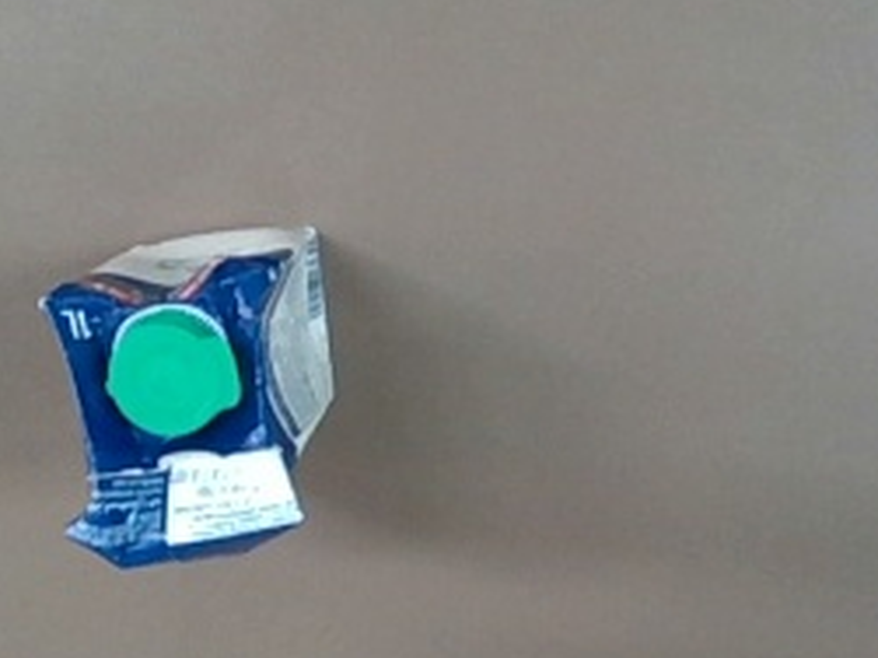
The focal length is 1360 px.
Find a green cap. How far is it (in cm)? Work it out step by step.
Pixel: (173, 369)
Edges: (145, 313), (196, 429)
Size in pixels = sqrt((196 - 145)^2 + (429 - 313)^2) = 127 px
True size: about 3.2 cm
Distance = focal length * true size / size in pixels = 1360 * 3.2 / 127 = 34.3 cm
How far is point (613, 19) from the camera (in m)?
0.52
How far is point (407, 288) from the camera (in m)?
0.54
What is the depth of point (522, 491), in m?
0.56
